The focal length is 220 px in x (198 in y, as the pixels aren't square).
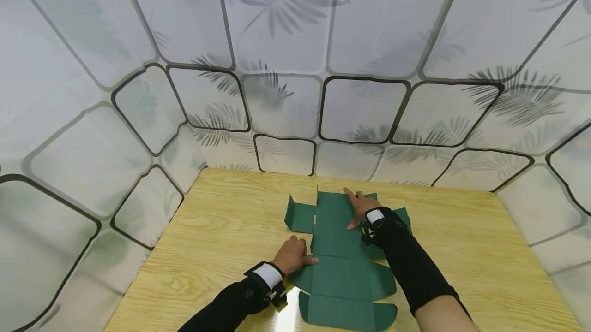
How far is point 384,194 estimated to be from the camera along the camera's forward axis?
726mm

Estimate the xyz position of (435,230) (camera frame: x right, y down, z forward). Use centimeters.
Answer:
(40.2, 20.6, 63.2)

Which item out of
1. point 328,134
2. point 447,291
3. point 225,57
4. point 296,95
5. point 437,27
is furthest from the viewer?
point 328,134

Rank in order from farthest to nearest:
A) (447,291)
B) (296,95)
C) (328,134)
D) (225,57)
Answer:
(328,134) → (296,95) → (225,57) → (447,291)

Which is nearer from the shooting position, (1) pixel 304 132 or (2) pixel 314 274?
(2) pixel 314 274

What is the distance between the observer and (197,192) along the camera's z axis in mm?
717

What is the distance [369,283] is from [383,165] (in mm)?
361

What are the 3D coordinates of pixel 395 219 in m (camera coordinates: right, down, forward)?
(0.219, 0.130, 0.479)

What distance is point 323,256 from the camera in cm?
57.4

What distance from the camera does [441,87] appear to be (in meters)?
0.49

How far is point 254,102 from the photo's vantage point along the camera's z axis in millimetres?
564

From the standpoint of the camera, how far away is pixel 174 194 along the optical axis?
2.152 feet

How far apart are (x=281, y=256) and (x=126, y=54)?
0.57 metres

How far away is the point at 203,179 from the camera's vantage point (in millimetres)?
759

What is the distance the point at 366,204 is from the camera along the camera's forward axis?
1.843 ft

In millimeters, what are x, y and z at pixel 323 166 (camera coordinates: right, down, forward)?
(91, 2, 716)

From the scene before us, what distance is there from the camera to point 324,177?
2.548ft

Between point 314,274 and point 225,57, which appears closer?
point 225,57

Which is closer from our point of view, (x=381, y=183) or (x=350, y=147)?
(x=350, y=147)

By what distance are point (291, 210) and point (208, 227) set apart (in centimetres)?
24.2

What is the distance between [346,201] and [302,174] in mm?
179

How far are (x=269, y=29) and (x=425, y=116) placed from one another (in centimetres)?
42.2

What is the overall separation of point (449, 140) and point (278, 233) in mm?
541
